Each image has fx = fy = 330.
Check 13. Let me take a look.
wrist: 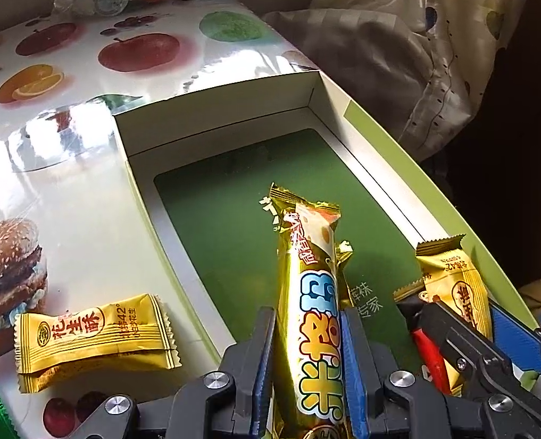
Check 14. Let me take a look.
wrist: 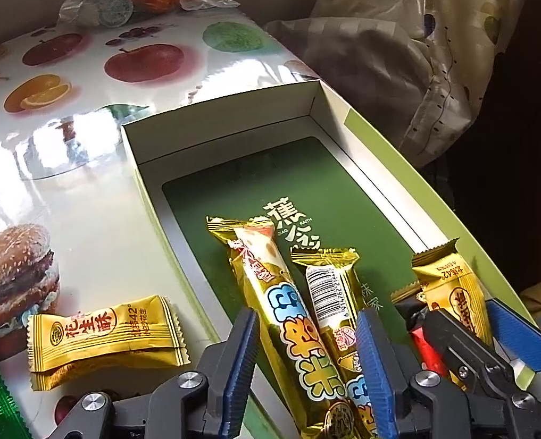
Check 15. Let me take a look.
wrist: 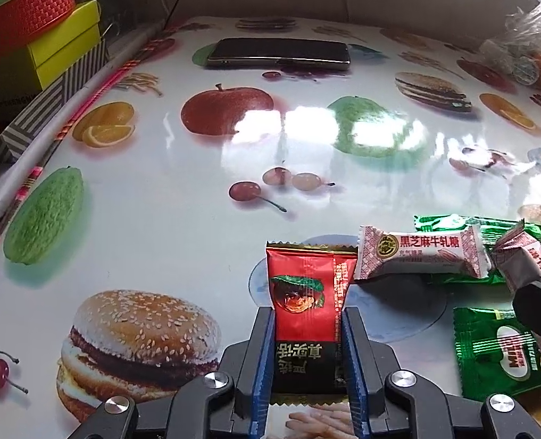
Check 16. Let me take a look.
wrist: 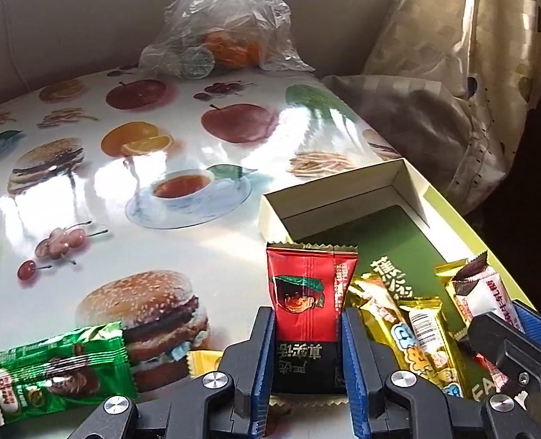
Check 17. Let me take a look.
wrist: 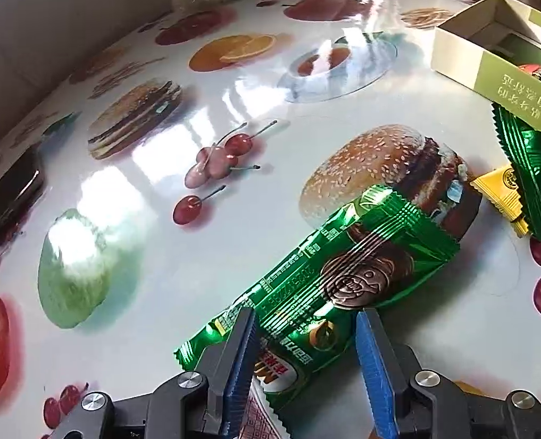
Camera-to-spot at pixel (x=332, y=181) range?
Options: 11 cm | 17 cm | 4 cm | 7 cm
17 cm
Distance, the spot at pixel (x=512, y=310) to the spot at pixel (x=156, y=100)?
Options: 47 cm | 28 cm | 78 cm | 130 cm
28 cm
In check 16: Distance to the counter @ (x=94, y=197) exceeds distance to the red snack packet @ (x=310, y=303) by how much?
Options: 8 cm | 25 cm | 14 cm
14 cm
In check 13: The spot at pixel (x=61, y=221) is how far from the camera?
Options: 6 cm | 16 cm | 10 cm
16 cm
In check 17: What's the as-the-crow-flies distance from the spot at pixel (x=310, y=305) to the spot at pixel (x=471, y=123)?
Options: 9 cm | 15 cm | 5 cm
15 cm
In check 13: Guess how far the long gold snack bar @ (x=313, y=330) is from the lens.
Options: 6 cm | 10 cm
10 cm
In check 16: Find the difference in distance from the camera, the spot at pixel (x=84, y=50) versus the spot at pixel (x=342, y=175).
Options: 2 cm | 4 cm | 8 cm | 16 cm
16 cm
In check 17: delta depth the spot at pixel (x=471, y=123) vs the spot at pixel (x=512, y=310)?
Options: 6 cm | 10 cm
6 cm
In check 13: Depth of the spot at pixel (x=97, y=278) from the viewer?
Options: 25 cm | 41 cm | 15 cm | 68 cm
15 cm
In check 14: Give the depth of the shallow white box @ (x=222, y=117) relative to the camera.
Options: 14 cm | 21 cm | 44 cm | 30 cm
21 cm
